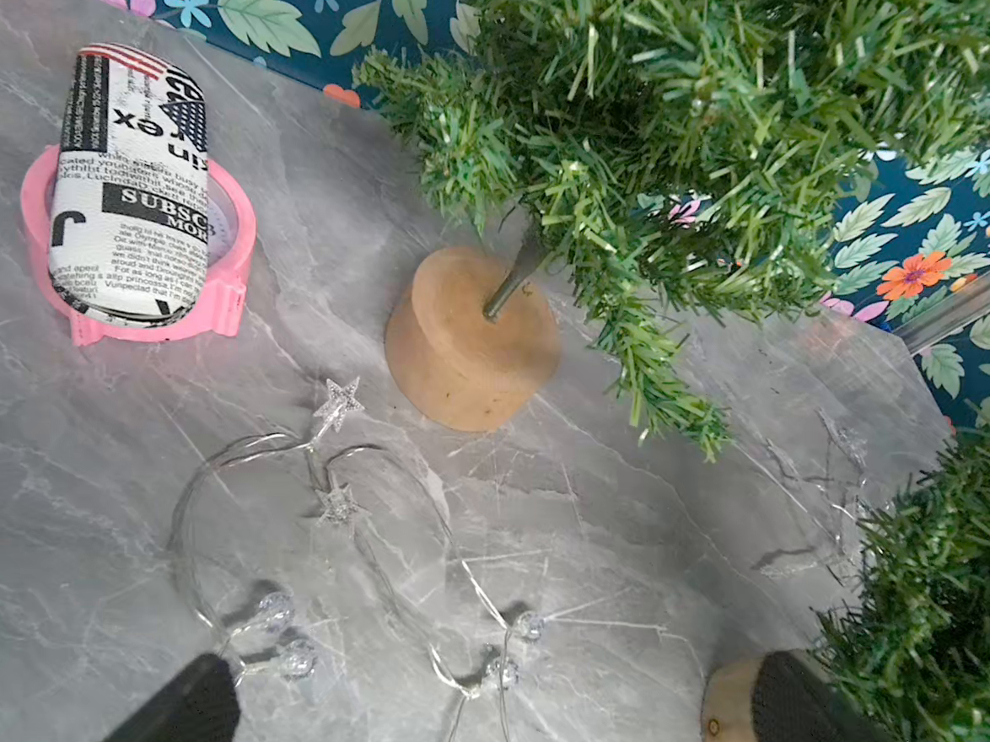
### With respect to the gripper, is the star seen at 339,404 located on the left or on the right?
left

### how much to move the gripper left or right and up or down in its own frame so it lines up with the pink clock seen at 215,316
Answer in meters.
left: 0.160 m / down: 0.032 m

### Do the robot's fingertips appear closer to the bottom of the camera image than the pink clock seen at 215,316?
yes

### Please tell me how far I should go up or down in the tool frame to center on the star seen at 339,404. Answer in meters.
down: 0.084 m

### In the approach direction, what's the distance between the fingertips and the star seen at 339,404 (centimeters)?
about 22.5 cm

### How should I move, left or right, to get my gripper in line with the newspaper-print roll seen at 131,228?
left

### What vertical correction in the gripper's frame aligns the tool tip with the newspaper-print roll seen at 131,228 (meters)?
up: 0.025 m

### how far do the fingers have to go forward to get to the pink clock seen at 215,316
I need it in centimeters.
about 22.6 cm

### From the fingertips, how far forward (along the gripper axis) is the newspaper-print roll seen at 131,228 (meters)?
about 0.182 m

